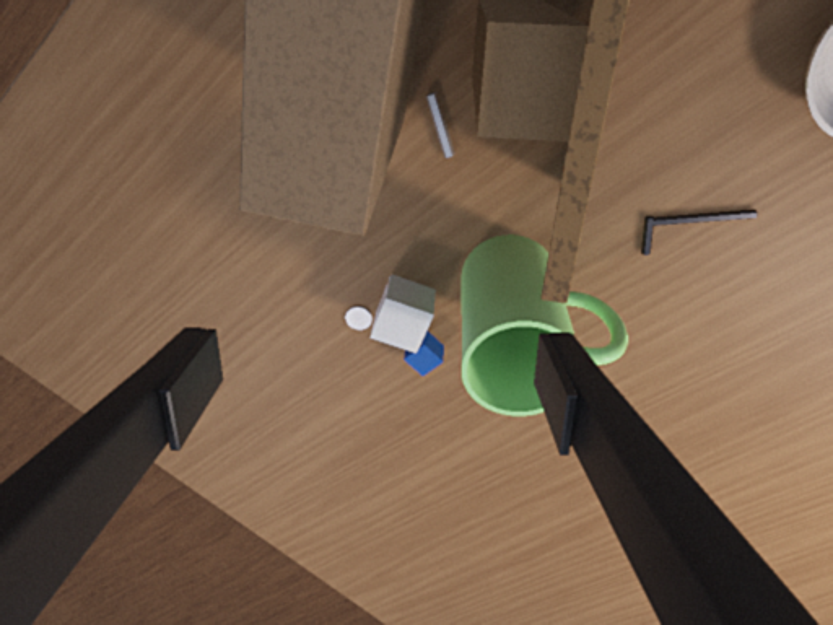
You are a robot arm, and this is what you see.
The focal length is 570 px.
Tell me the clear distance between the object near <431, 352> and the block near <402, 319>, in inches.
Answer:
0.2 inches
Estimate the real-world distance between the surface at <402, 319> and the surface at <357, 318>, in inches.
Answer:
2.2 inches
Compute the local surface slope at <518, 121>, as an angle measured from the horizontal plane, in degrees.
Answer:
0 deg
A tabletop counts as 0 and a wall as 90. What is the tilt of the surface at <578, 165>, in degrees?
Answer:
13 deg
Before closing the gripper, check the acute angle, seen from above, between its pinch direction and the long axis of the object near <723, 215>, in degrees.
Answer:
7 deg
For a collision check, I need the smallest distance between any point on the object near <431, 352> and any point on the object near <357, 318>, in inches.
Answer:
1.3 inches
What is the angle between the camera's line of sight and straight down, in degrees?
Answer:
32 deg
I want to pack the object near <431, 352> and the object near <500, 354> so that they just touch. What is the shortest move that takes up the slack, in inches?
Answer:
1.7 inches
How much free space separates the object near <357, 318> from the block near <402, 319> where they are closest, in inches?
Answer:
0.2 inches
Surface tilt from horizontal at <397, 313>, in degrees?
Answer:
1 deg
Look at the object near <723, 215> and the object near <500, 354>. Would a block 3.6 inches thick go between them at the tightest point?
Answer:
no
